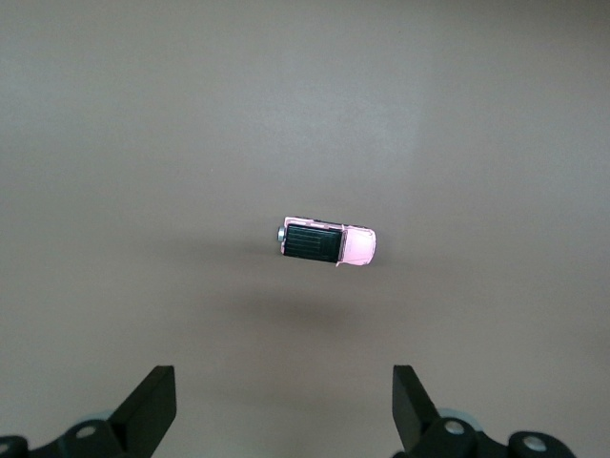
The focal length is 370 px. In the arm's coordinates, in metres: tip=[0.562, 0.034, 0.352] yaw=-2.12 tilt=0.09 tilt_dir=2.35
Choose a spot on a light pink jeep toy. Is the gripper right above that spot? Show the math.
Light pink jeep toy: pixel (308, 239)
Going straight down, the gripper lands at: (305, 239)
Error right in the image ≈ 0.004 m
Error up in the image ≈ 0.000 m
Image right, in the arm's axes = (cos(yaw), sin(yaw)) = (cos(-2.12), sin(-2.12)) = (-0.522, -0.853)
Image up, in the arm's axes = (-sin(yaw), cos(yaw)) = (0.853, -0.522)
Move = error right * image right + error up * image up = 0.004 * (-0.522, -0.853) + 0.000 * (0.853, -0.522) = (-0.002, -0.003) m
Goal = tip + move = (0.562, 0.034) + (-0.002, -0.003) = (0.560, 0.031) m
Distance to move = sqrt((-0.002)^2 + (-0.003)^2) = 0.004 m
Lined up (within 0.02 m)? 0.004 < 0.02, so yes
